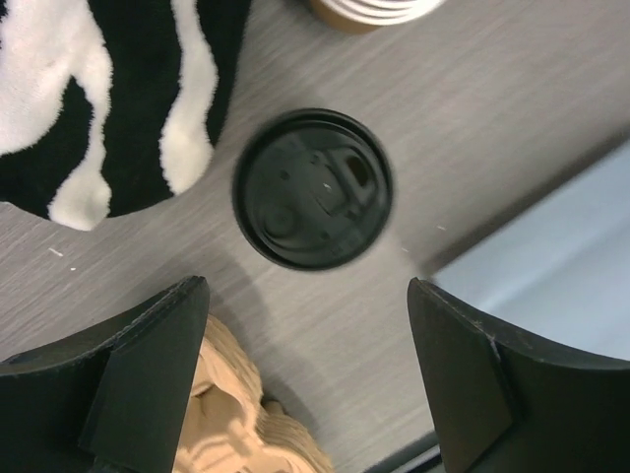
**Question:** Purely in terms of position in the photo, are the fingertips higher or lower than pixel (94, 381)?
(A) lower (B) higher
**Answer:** B

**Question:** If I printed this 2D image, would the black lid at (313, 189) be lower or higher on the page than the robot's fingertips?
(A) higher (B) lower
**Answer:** A

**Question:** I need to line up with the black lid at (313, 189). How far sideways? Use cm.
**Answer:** 0.3 cm right

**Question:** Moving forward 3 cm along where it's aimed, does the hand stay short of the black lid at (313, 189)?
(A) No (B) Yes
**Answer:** B

